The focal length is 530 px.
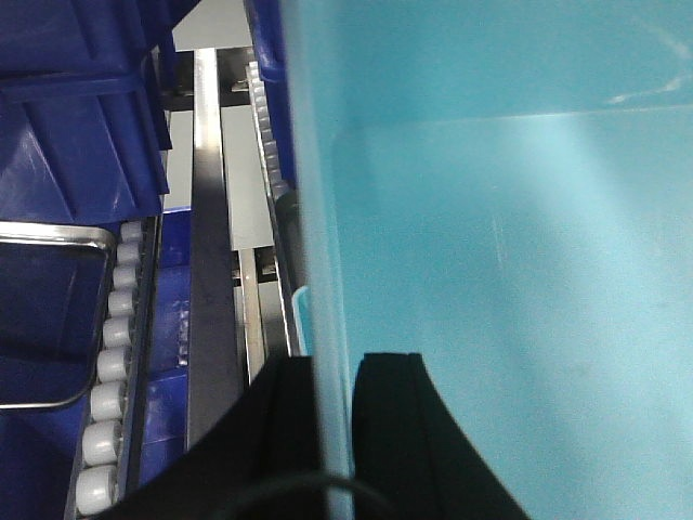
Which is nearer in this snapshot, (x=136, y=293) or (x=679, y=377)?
(x=679, y=377)

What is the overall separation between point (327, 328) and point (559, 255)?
128 millimetres

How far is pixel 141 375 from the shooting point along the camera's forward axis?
494mm

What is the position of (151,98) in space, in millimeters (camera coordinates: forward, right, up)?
(545, -185, 140)

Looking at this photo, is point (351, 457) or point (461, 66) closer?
point (351, 457)

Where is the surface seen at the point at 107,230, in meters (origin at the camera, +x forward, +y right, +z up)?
(0.611, -0.256, 0.007)

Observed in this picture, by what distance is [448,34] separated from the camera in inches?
8.94

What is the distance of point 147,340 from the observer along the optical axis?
20.88 inches

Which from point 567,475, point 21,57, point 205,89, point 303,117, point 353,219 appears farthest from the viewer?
point 205,89

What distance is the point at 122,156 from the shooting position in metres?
0.540

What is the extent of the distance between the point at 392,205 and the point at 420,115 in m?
0.043

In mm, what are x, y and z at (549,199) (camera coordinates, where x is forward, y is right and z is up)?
(211, 85, 14)

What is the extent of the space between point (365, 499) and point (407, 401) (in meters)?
0.024

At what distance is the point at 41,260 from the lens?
594 mm

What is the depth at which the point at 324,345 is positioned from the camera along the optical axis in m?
0.105

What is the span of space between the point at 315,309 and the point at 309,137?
4.8 centimetres

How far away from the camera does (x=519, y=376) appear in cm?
19.1

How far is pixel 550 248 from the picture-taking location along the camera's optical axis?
0.676 ft

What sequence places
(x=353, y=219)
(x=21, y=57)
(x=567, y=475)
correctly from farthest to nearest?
(x=21, y=57) → (x=353, y=219) → (x=567, y=475)

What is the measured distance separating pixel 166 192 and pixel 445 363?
19.23 inches

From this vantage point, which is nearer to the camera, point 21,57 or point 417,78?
point 417,78

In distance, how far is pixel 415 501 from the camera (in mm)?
71

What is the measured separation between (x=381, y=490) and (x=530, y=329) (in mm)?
139
